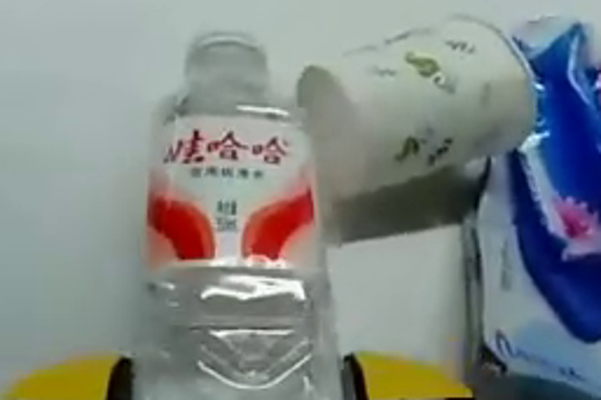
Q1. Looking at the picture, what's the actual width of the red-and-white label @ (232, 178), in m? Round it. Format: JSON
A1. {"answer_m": 0.05}

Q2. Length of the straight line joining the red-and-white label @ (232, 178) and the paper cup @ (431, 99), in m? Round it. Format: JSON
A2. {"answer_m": 0.08}

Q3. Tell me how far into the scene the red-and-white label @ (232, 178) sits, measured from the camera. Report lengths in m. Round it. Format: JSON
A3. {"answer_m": 0.13}

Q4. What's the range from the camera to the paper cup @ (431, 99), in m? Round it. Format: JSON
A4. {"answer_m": 0.17}

